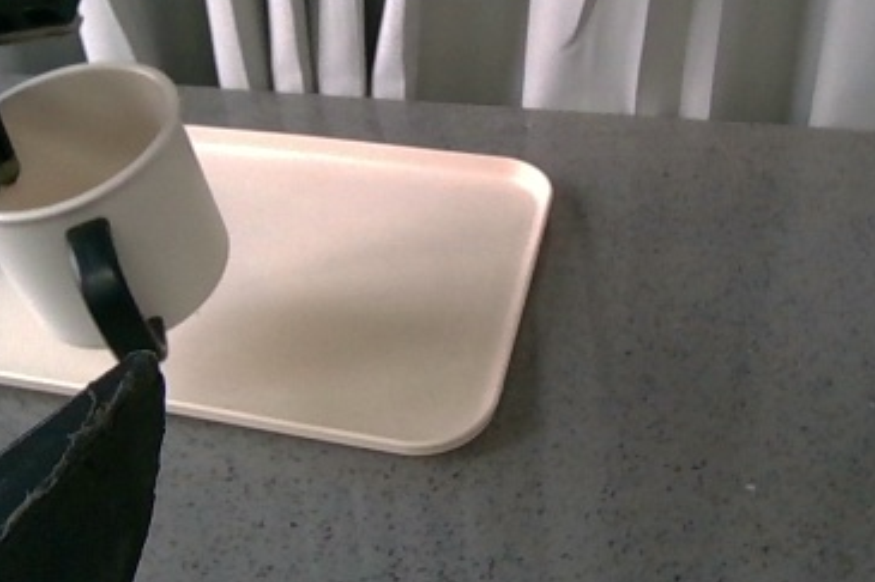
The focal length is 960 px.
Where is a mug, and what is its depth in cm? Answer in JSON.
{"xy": [106, 233], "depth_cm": 33.8}
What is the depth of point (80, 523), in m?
0.08
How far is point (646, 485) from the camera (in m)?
0.38
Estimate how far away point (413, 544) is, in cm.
36.1
